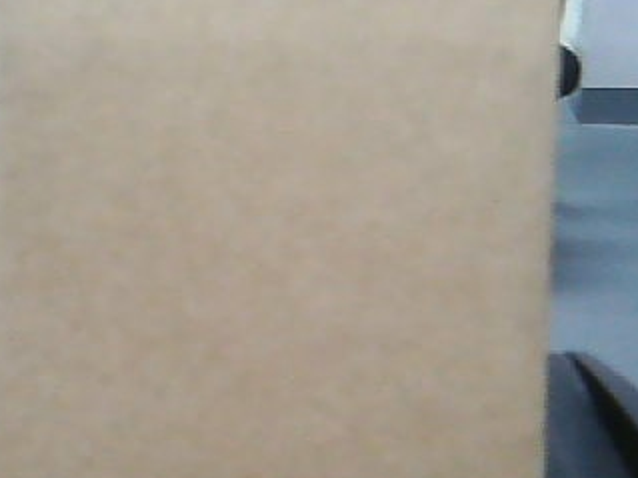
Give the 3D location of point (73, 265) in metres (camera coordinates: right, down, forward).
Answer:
(-0.020, 0.002, 0.080)

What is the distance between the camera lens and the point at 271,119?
0.083 meters

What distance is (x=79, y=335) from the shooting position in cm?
8.1

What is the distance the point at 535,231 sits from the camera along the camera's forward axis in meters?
0.085

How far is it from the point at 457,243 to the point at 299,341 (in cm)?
1.5

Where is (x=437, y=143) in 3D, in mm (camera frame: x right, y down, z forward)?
(10, -8, 81)

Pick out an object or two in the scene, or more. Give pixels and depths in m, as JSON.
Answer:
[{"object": "plain tan cardboard box", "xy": [261, 187], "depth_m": 0.083}]

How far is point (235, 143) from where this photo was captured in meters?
0.083

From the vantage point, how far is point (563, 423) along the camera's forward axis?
96 mm

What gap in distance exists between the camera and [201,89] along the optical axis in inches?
3.21

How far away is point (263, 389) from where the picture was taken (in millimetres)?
83

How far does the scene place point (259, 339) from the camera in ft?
0.270

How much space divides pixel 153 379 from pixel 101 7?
0.031 metres

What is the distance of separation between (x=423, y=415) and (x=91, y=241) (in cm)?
3.1
